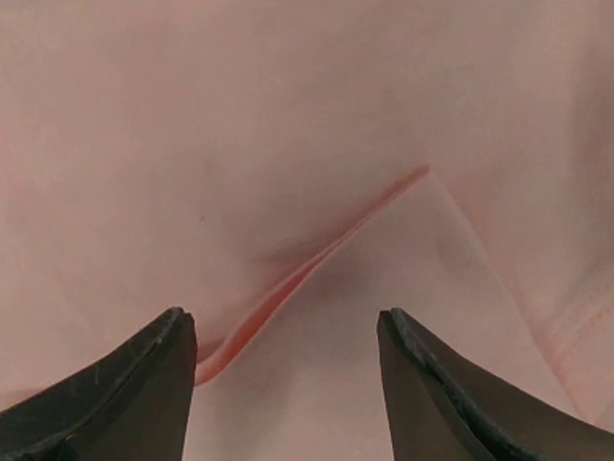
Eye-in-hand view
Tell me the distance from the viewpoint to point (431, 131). 0.166 m.
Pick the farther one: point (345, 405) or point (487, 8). Point (345, 405).
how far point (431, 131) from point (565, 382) 0.086 m.
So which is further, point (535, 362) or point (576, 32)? Point (535, 362).
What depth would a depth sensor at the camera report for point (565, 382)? 0.187 m.
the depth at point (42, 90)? 0.169 m.
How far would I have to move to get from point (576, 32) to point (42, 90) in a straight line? 0.139 m.
